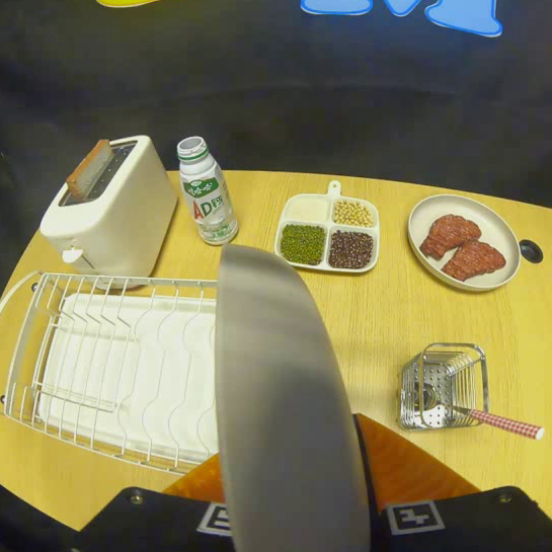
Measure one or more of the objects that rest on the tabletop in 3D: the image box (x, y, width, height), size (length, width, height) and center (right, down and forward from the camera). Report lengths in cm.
metal wire basket: [399, 342, 90, 87], [14.2, 11.6, 8.1], [20.7, 14.4, 32.8] cm
white round plate: [407, 194, 114, 98], [20.8, 19.0, 2.5], [31.0, -7.2, 48.0] cm

